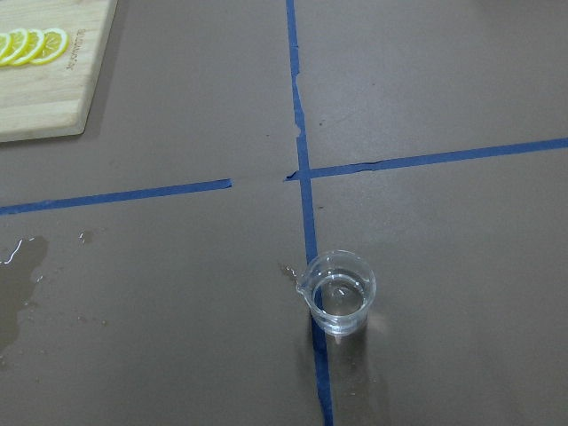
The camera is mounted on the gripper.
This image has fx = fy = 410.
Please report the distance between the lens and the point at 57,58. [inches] 19.2 in
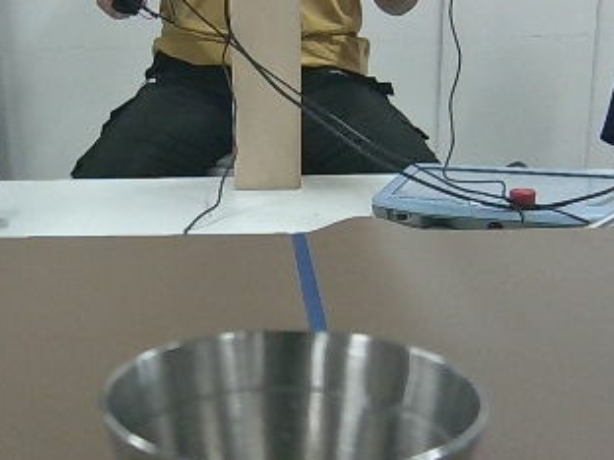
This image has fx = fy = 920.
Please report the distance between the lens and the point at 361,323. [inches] 20.0 in
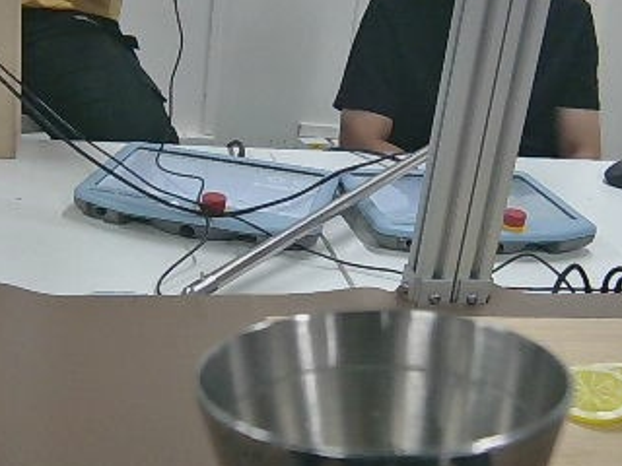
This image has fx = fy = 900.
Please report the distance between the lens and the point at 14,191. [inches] 43.8 in
